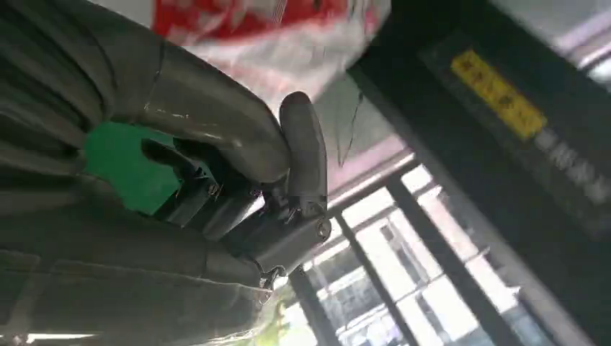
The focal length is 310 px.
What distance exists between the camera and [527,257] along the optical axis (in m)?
0.214

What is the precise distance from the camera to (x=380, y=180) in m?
2.904

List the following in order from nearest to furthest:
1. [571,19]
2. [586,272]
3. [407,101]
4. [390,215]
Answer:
[586,272], [407,101], [571,19], [390,215]

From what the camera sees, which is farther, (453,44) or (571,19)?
(571,19)

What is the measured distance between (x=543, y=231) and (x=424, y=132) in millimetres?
112

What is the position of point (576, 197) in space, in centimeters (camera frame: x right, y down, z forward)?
(19.3, 1.6, 22.0)

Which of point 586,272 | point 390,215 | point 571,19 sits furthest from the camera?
point 390,215

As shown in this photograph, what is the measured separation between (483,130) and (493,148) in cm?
1.7

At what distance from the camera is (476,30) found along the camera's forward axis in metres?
0.293

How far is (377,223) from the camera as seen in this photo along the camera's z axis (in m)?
2.787

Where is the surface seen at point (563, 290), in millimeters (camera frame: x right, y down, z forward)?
(169, 76, 202)

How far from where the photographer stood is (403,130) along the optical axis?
0.925 feet

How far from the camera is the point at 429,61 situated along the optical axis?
0.292m

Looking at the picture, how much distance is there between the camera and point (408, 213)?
2.733 m

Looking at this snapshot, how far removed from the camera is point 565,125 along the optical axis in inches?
9.47

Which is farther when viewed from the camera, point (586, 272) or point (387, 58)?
point (387, 58)

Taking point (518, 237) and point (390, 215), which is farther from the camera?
point (390, 215)

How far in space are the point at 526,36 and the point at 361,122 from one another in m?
0.325

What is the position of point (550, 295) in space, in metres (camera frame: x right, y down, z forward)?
(0.161, 0.079, 0.204)

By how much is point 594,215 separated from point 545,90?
0.106 m

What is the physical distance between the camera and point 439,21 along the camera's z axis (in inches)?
12.08

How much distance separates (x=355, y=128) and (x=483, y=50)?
1.056 feet

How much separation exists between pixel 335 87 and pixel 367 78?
15.1 centimetres
